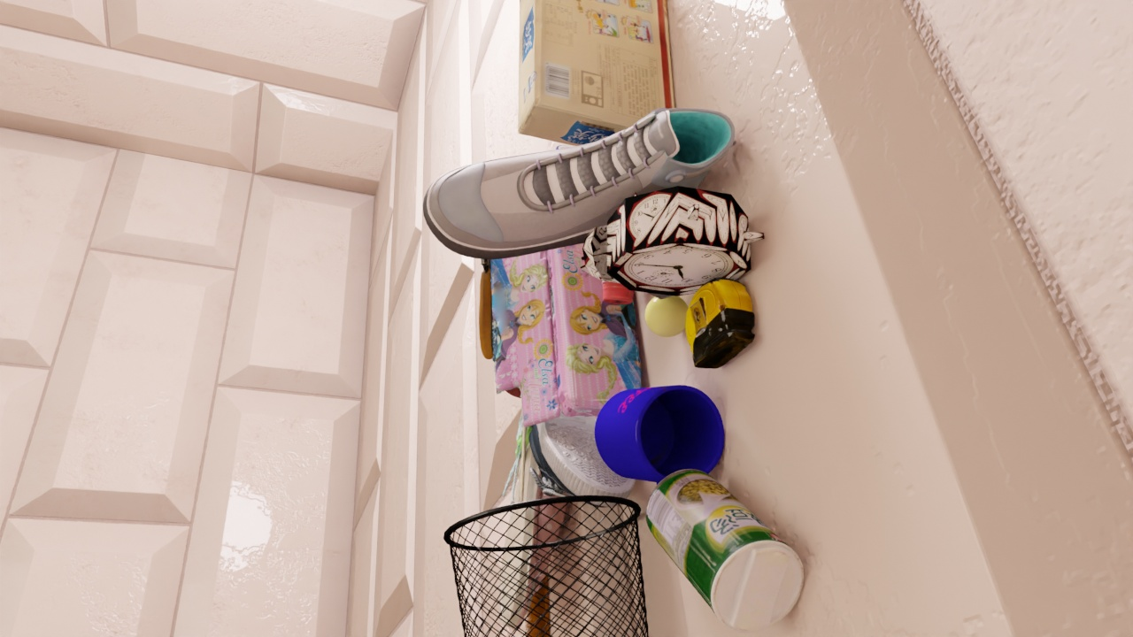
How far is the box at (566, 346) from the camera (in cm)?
84.9
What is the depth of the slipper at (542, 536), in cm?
96.4
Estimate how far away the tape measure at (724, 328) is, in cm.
65.8
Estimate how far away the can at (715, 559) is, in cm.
58.3
